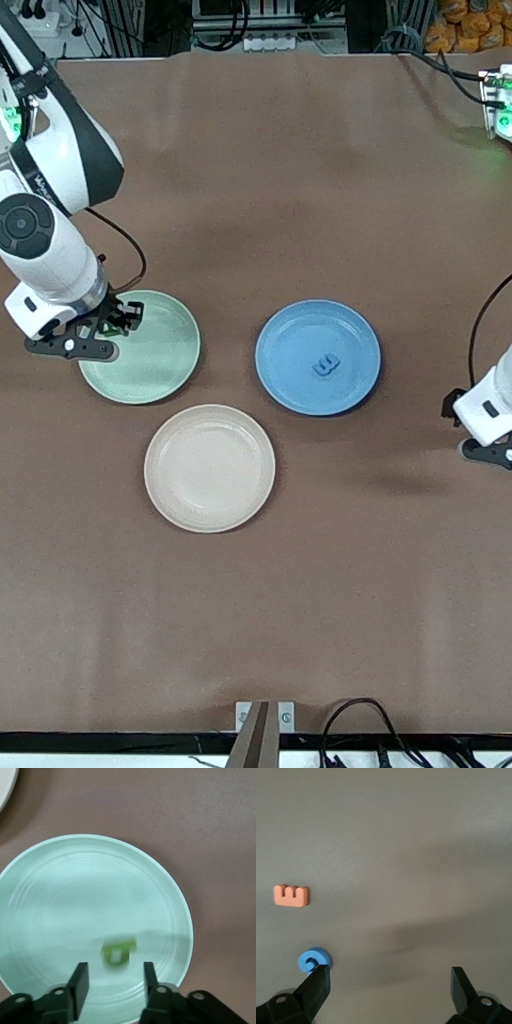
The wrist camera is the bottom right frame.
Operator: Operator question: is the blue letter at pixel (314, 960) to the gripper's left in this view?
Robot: yes
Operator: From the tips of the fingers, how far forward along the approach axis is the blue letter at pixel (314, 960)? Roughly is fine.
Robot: The blue letter at pixel (314, 960) is 6 cm ahead.
